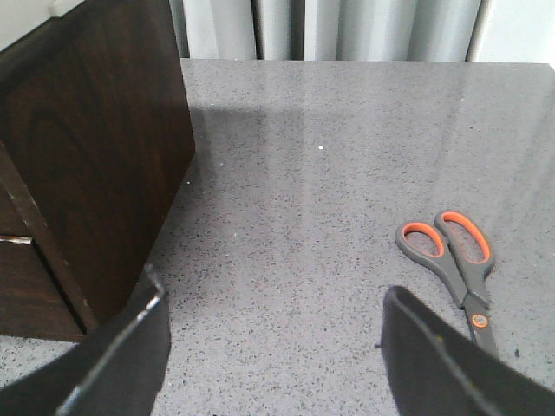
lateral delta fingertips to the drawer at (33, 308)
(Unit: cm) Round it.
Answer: 16 centimeters left
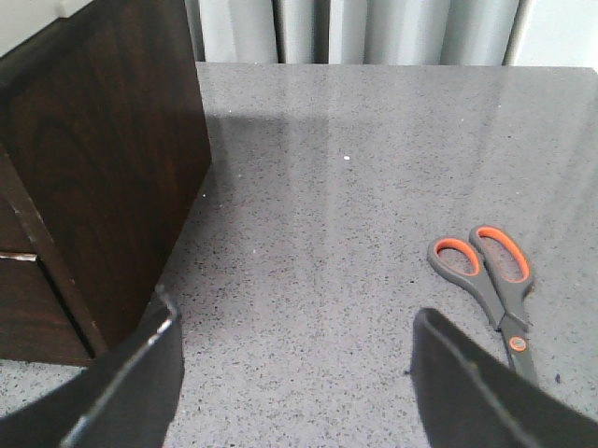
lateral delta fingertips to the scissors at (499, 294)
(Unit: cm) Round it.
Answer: 15 centimeters right
